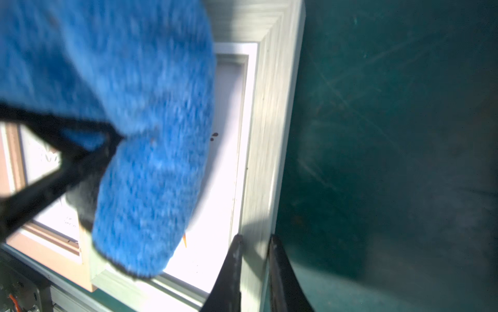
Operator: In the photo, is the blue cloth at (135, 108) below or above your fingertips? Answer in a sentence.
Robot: The blue cloth at (135, 108) appears above the fingertips in the photo.
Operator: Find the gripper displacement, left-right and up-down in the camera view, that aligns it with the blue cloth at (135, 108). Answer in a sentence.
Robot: The move is 41 millimetres to the left and 73 millimetres up.
